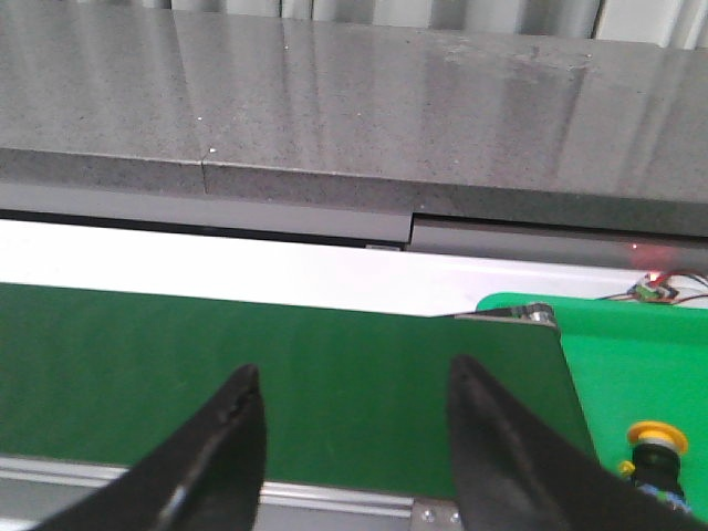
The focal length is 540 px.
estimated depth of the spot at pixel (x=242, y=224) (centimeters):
59.4
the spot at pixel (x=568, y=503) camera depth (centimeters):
6.5
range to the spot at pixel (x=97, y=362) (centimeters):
37.0
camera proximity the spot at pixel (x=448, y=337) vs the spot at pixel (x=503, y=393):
spot at pixel (x=503, y=393)
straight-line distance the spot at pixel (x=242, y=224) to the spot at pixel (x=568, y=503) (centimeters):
55.1
